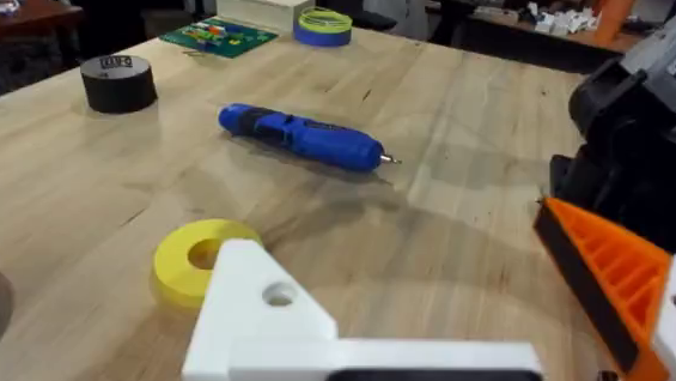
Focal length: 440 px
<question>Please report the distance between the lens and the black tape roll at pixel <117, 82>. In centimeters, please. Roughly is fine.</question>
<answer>54</answer>
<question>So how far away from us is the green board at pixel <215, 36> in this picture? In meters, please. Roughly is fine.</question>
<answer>0.82</answer>
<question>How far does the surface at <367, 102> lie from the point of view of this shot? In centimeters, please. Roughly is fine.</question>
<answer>66</answer>
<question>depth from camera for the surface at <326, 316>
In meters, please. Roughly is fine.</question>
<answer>0.12</answer>
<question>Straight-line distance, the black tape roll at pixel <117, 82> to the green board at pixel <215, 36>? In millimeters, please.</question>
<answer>325</answer>
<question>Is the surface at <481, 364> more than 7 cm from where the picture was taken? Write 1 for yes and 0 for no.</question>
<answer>1</answer>
